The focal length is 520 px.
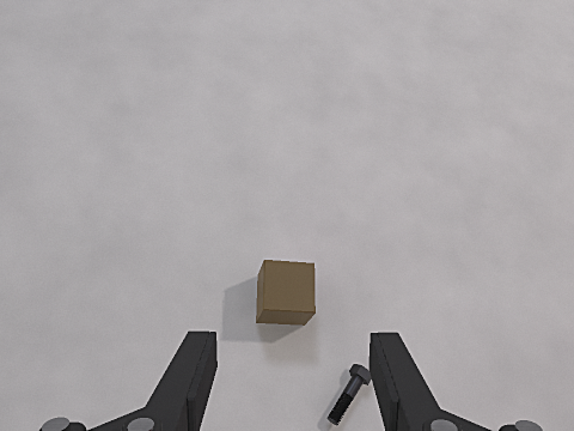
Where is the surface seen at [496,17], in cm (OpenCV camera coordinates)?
(20.3, -19.2, 50.0)

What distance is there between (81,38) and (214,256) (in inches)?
7.97

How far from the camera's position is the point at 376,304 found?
350 millimetres

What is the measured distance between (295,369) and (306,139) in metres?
0.171

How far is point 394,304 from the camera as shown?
0.352 m

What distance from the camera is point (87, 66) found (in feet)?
1.277

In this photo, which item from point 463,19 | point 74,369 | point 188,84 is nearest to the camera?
point 74,369

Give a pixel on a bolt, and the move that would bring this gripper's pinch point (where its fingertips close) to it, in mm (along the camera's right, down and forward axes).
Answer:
(349, 392), offset (36, 71, 175)

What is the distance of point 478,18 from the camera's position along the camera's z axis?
0.494 metres

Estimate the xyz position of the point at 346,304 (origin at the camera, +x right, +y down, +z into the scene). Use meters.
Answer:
(0.040, 0.060, 0.346)

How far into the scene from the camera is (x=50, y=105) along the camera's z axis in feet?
1.212

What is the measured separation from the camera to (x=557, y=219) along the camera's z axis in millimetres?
409

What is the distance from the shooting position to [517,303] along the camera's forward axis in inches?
14.56

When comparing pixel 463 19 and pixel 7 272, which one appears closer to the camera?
pixel 7 272

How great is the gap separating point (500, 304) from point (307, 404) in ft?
0.516

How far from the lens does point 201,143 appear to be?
379 mm

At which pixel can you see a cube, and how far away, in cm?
[286,292], 30.9 cm

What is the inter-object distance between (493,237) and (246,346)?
204 millimetres

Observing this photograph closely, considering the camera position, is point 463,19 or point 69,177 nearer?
point 69,177
